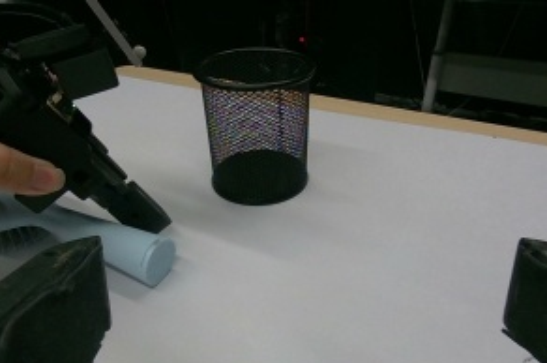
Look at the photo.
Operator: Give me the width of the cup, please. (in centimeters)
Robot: 7.5
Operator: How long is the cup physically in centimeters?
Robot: 12.7
